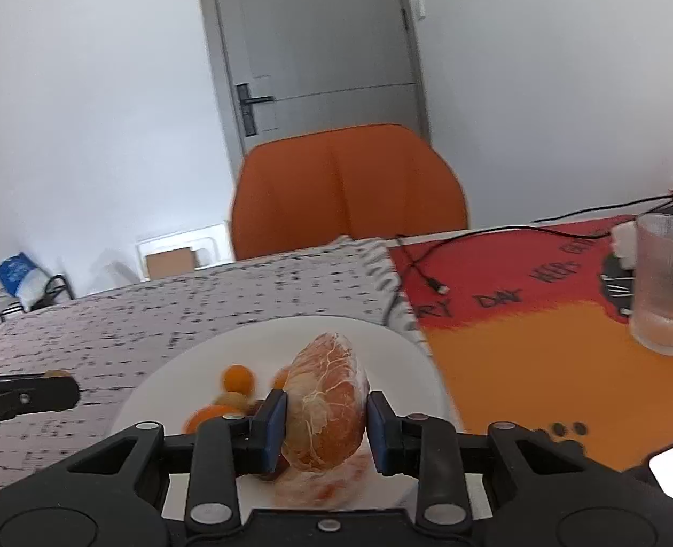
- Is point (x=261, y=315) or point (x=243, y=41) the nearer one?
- point (x=261, y=315)
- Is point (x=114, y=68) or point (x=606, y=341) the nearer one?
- point (x=606, y=341)
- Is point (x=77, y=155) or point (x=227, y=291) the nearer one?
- point (x=227, y=291)
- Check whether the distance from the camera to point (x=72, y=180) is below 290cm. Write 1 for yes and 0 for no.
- 1
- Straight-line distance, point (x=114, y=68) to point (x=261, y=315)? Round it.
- 169cm
